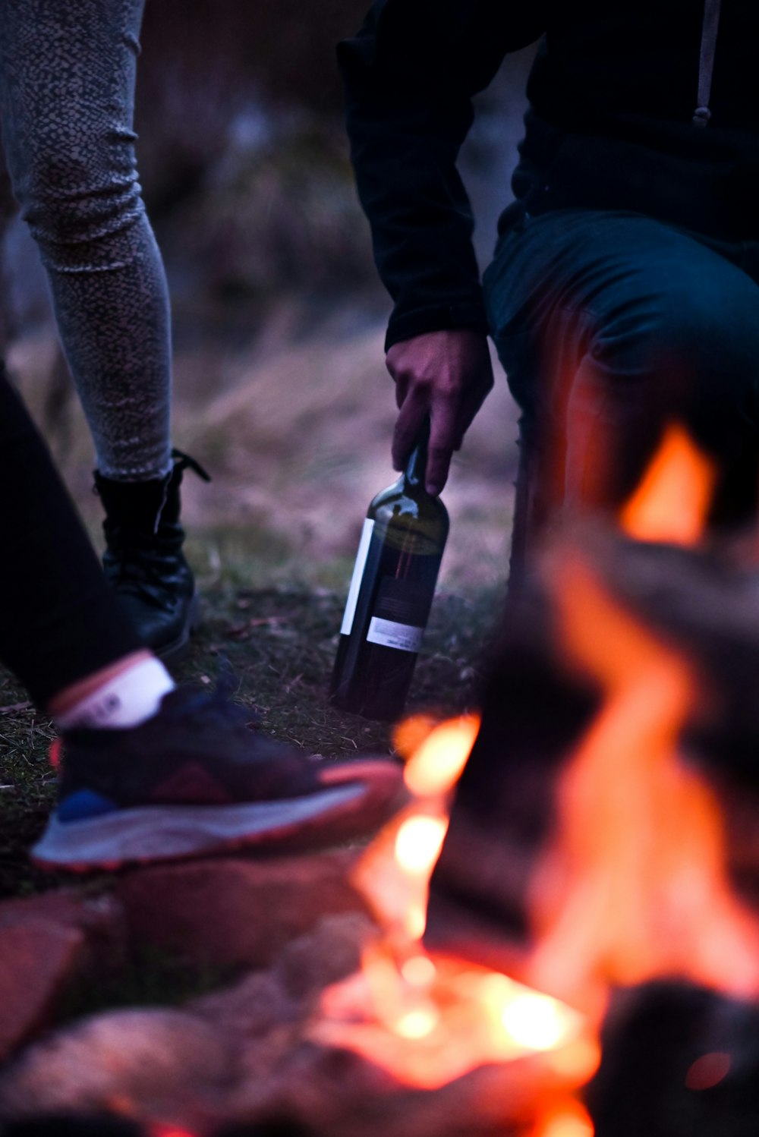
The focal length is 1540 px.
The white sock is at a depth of 1.1 m.
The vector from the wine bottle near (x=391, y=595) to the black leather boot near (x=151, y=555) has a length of 0.3 m.
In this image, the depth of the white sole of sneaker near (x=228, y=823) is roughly 1.1 m.
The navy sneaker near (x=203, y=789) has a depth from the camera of 1.1 m.
